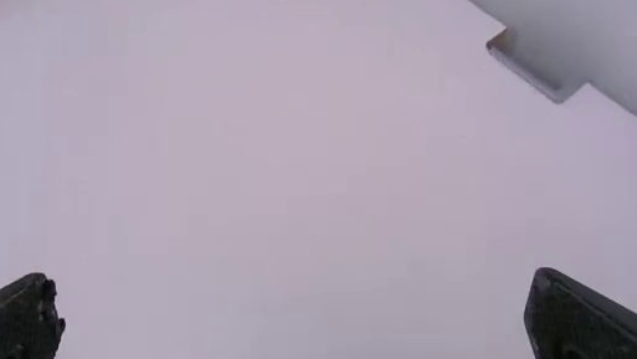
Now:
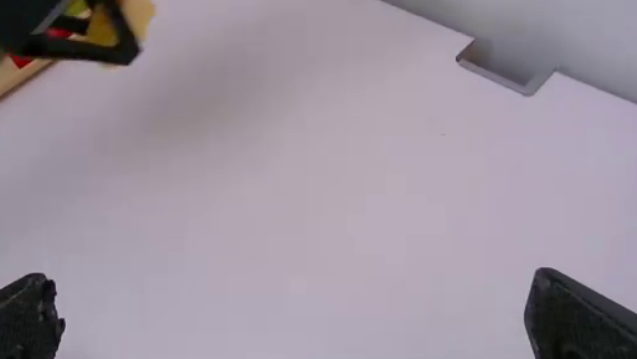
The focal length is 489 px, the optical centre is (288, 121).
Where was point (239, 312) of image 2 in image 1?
[219, 288]
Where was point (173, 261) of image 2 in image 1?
[145, 214]
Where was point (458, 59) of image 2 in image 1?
[489, 46]
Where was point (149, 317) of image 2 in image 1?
[111, 276]
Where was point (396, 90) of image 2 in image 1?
[420, 66]
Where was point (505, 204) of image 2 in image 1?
[524, 218]
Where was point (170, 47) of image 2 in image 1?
out of view
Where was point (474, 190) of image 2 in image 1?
[493, 196]
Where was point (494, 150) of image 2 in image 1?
[517, 157]
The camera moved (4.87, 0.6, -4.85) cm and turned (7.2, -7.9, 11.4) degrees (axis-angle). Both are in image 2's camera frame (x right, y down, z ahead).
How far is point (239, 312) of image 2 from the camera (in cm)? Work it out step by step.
Match in image 1: (219, 288)
Lens distortion: small
With the camera's turn undone = (219, 288) rotated by (-7.2, 7.9, -11.4) degrees = (327, 363)
Shift in x = 327 - 239 = 88 px
Pixels from centre = 327 - 288 = 39 px
Depth = (focal length * move right - pixels from centre * move ahead) / shift = (489 * 4.87 - 39 * (-4.85)) / 88 = (2381.43 - (-189.15)) / 88 = 2570.58 / 88 = 29.2 cm
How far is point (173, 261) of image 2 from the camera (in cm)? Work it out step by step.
Match in image 1: (145, 214)
Lens distortion: small
With the camera's turn undone = (145, 214) rotated by (-7.2, 7.9, -11.4) degrees = (239, 296)
Shift in x = 239 - 173 = 66 px
Pixels from centre = 239 - 288 = -49 px
Depth = (focal length * move right - pixels from centre * move ahead) / shift = (489 * 4.87 - (-49) * (-4.85)) / 66 = (2381.43 - 237.65) / 66 = 2143.78 / 66 = 32.5 cm
